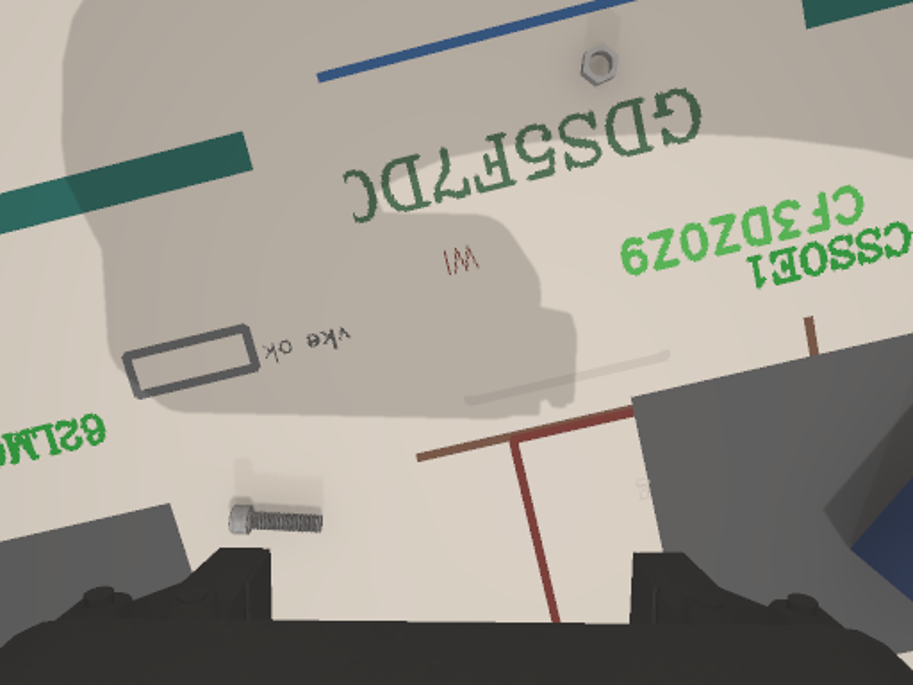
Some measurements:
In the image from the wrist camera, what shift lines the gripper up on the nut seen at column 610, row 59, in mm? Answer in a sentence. Pointing the fingers straight at the nut seen at column 610, row 59 calls for a shift of 46 millimetres to the right and 121 millimetres up.
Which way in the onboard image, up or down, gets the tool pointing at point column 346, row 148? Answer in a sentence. Judging by the wrist camera, the tool tip reaches alignment with point column 346, row 148 by moving up.
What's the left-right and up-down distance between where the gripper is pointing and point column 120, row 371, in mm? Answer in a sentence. Pointing the fingers straight at point column 120, row 371 calls for a shift of 106 millimetres to the left and 28 millimetres up.
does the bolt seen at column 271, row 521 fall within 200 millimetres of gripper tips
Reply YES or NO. YES
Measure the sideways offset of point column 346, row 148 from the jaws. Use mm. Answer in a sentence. Lining my fingers up with point column 346, row 148 takes a sideways move of 32 millimetres to the left.
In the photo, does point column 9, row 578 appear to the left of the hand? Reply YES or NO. YES
